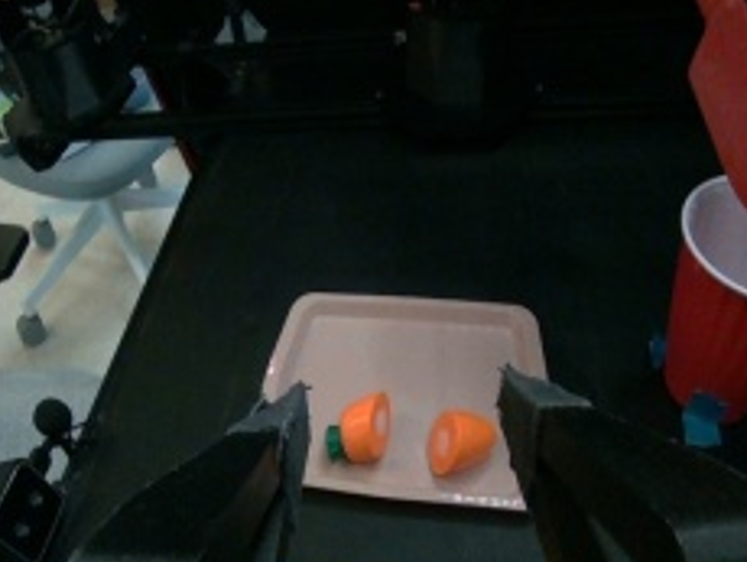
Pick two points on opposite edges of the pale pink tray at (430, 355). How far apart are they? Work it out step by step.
Physical size ≈ 14.8 cm
Edges: (392, 498), (412, 301)
Size in the image = √((412 - 392)² + (498 - 301)²) = 198 px
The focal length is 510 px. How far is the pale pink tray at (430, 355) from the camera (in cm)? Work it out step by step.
Distance from the camera = focal length · physical size / size in the image = 510 · 14.8 / 198 = 38.1 cm
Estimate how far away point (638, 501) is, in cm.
8.1
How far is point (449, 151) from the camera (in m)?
0.605
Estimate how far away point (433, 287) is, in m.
0.468
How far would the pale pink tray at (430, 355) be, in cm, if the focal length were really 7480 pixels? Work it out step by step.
Distance from the camera = focal length · physical size / size in the image = 7480 · 14.8 / 198 = 559.1 cm
